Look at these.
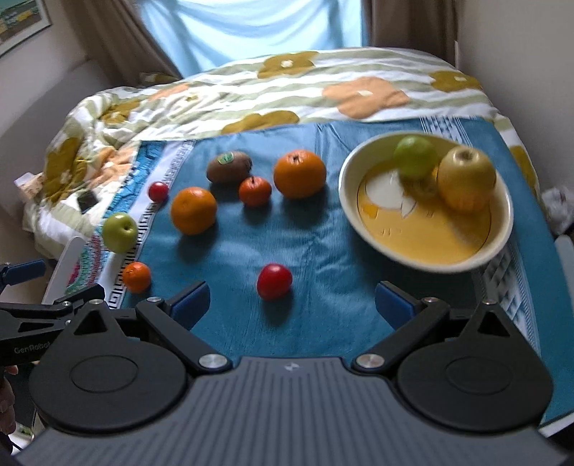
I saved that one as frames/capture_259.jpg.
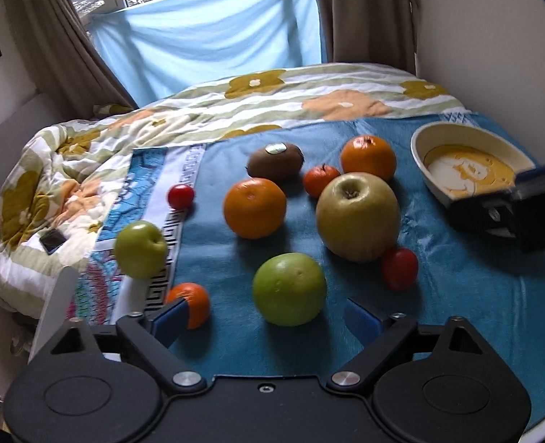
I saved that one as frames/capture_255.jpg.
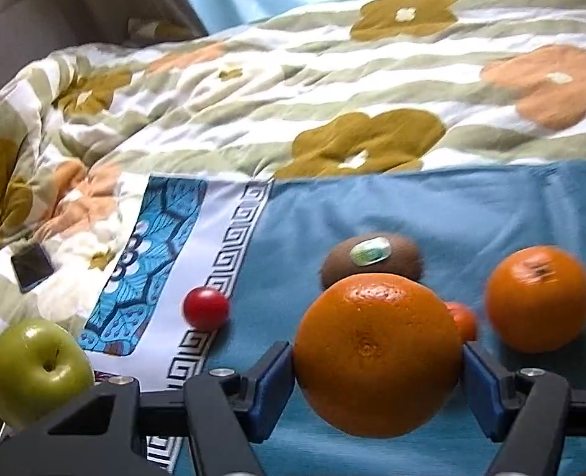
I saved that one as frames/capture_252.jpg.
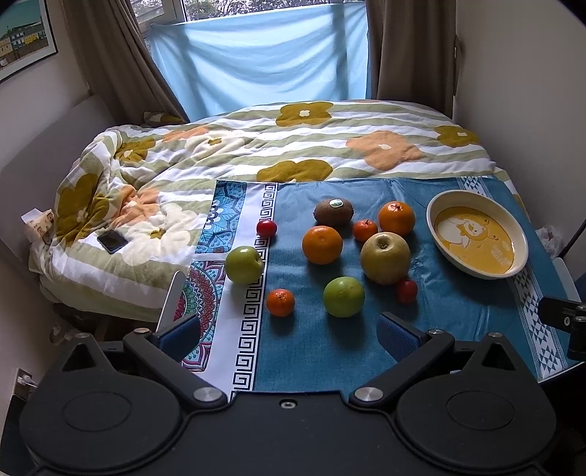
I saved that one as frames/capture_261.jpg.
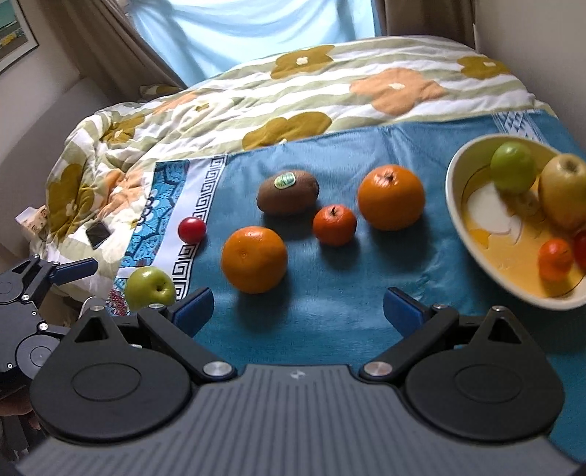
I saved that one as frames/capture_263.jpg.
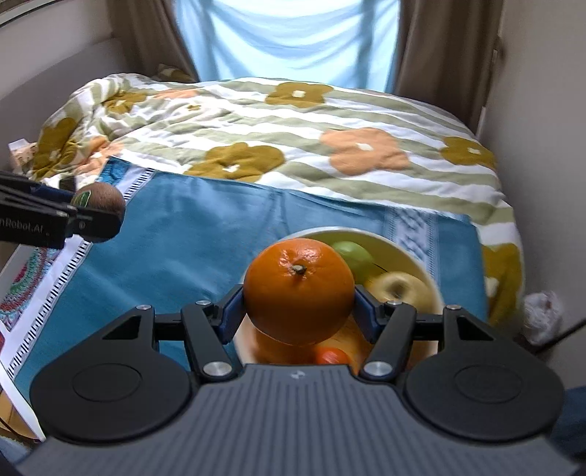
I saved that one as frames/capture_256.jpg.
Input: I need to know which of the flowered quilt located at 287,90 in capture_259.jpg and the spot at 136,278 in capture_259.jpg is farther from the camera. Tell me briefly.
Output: The flowered quilt located at 287,90 in capture_259.jpg is more distant.
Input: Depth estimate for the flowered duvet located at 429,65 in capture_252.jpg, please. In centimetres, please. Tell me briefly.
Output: I'd say 85.3 cm.
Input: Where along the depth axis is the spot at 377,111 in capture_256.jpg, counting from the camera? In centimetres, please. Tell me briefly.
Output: Looks like 99.7 cm.
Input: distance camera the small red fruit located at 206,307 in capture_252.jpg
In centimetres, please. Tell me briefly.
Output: Roughly 31.3 cm.
